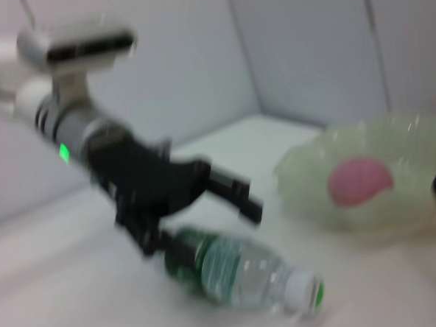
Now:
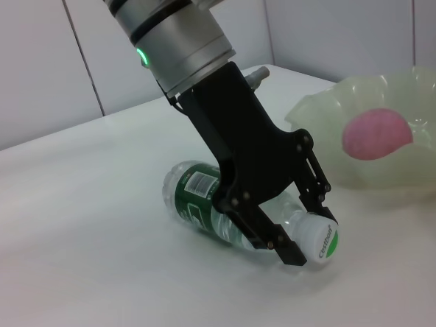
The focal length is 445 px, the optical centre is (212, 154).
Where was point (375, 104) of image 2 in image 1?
[356, 149]
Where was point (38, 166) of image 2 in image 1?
[42, 232]
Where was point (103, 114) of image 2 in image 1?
hidden
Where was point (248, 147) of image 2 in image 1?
moved
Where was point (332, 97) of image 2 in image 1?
[315, 147]
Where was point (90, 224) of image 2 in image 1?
[94, 289]
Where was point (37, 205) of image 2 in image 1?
[43, 272]
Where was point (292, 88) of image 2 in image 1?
[281, 137]
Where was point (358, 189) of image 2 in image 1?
[346, 234]
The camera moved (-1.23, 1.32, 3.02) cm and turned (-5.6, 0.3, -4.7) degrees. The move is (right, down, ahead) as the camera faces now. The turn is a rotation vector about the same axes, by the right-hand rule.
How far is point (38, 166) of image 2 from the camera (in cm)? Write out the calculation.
In image 1: (42, 232)
Lens distortion: small
With the camera's turn undone = (42, 232) rotated by (5.6, -0.3, 4.7) degrees = (37, 174)
Disparity in y = 174 − 166 = 8 px, too small to triangulate
Depth by eye ≈ 67.0 cm
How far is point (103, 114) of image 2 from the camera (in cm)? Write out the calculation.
In image 1: hidden, so can't triangulate
Depth by eye ≈ 83.7 cm
